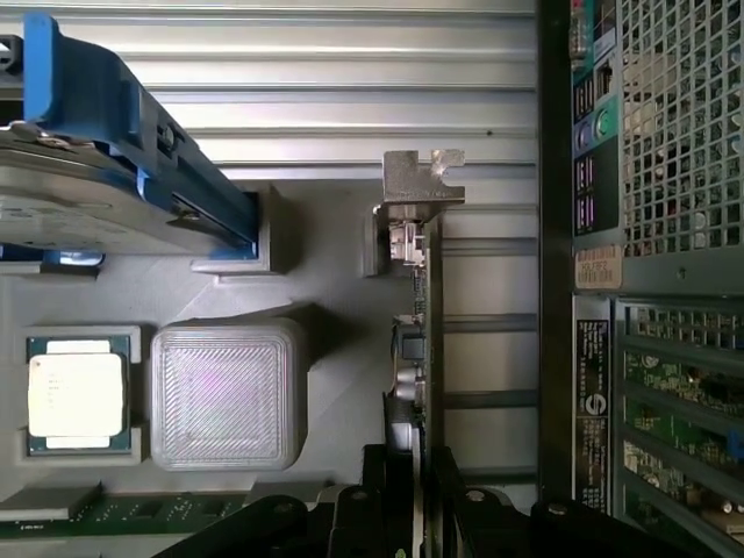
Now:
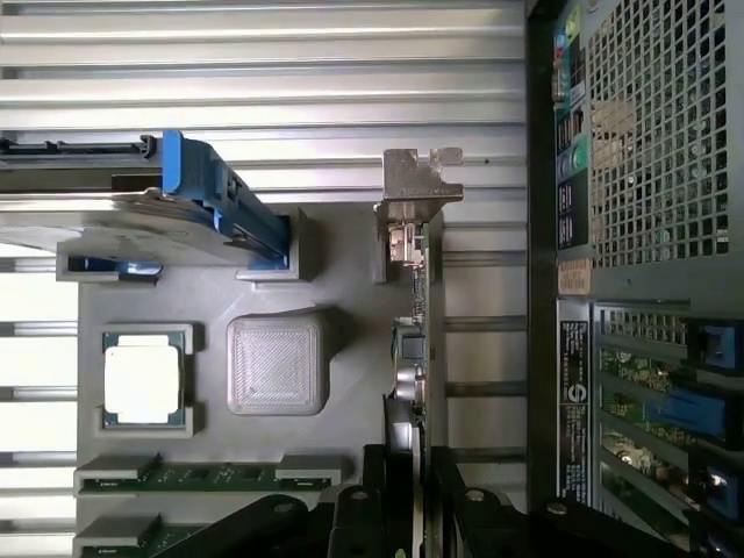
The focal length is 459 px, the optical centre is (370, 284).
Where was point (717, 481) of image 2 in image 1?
out of view
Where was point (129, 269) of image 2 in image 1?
[63, 258]
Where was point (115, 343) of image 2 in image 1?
[43, 350]
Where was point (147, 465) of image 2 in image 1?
[82, 500]
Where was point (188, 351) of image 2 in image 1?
[135, 359]
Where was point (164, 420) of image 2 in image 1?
[105, 444]
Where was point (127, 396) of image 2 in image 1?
[57, 416]
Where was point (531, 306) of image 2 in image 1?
[543, 302]
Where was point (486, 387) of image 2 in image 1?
[490, 396]
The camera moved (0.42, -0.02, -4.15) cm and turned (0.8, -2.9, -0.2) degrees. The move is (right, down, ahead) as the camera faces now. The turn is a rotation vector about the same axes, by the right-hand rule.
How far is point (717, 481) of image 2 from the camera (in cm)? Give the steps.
Match in image 1: out of view, so can't triangulate
Depth ≈ 12.7 cm
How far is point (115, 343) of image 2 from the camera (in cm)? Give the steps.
Match in image 1: (43, 350)
Lens distortion: small
With the camera's turn undone = (43, 350) rotated by (-0.8, 2.9, 0.2) degrees = (76, 353)
Shift in x = 76 - 115 = -39 px
Pixels from centre = 76 - 370 = -294 px
Depth = (focal length · move right - pixels from centre · move ahead) / shift = (459 · 0.42 - (-294) · (-4.15)) / (-39) = (192.78 - 1220.1) / (-39) = -1027.32 / (-39) = 26.3 cm
